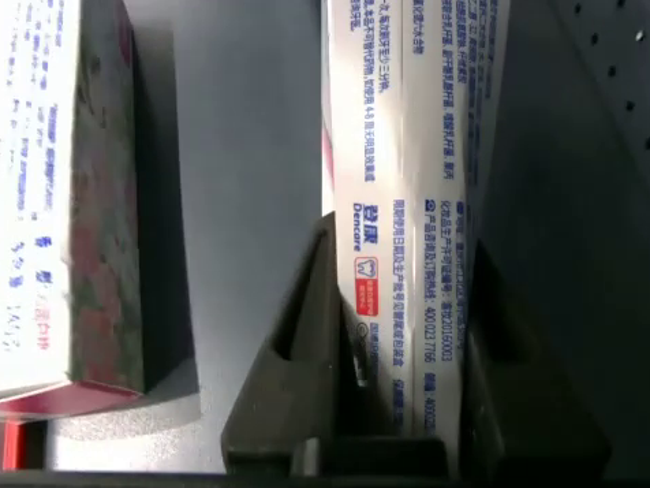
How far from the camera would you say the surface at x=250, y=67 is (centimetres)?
25.0 centimetres
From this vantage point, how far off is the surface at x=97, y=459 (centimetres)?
16.2 centimetres
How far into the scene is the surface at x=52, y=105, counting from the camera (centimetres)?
14.8 centimetres
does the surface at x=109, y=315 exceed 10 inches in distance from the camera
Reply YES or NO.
NO
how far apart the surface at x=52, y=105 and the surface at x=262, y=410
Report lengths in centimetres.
12.9 centimetres
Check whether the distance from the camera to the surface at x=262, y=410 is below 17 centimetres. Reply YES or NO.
YES
